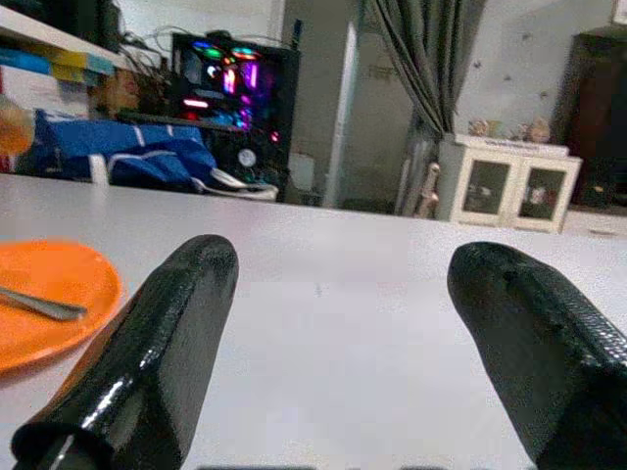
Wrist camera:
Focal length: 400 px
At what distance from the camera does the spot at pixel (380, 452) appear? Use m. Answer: Roughly 0.22 m.
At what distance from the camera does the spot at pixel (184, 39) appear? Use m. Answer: Roughly 1.19 m.
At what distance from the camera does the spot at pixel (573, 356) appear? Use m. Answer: Roughly 0.06 m.
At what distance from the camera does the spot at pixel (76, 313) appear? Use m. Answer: Roughly 0.30 m.
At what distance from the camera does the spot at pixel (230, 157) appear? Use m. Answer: Roughly 1.09 m.
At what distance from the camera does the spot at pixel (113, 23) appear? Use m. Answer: Roughly 1.11 m.
